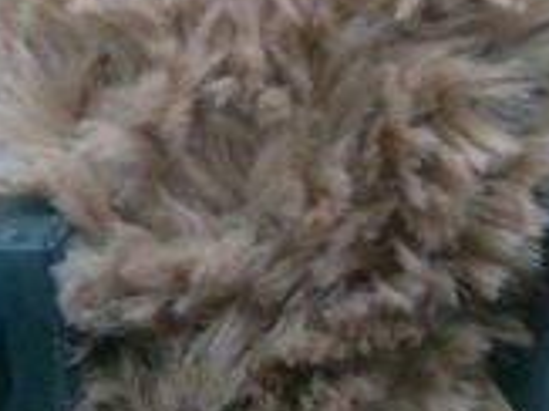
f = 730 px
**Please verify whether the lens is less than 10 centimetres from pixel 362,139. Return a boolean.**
true

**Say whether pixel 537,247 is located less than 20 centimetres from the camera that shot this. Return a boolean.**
true

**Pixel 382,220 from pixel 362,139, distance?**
approx. 0.9 centimetres

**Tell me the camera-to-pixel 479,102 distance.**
approx. 7.7 centimetres

